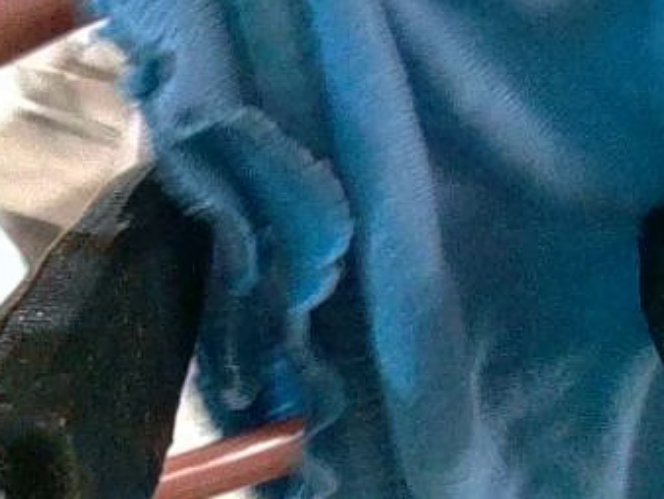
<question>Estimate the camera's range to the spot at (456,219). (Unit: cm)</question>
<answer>That's 9.2 cm.</answer>
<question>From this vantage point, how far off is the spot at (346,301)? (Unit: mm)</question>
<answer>About 90 mm.</answer>
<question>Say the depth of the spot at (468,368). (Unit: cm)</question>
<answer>It's roughly 10.0 cm from the lens.</answer>
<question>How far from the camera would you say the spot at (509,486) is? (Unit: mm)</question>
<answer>115 mm.</answer>
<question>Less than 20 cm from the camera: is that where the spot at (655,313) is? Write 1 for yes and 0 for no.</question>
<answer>1</answer>
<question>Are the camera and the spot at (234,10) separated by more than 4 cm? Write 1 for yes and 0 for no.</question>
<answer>1</answer>
